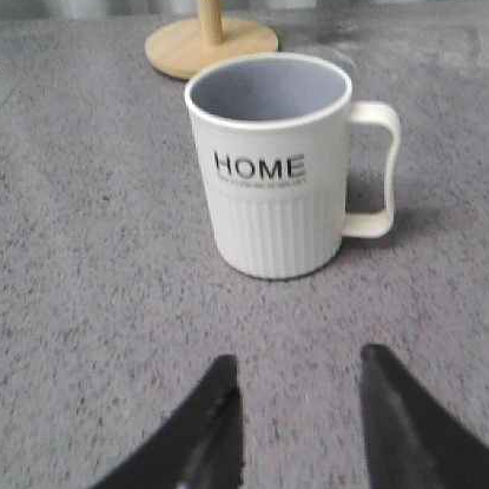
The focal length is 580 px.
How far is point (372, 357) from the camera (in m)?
0.11
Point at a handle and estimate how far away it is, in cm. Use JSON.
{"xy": [374, 224], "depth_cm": 33.4}
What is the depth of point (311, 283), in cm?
32.0
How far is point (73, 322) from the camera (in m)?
0.30
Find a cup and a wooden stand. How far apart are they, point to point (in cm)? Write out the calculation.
Cup: at (277, 189), depth ≈ 28.1 cm
Wooden stand: at (180, 47), depth ≈ 55.3 cm
Difference across the image ≈ 18.3 cm
Depth difference = 55.3 - 28.1 = 27.2 cm
Total distance = √(difference across the image² + depth difference²) = √(18.3² + 27.2²) = 32.8 cm
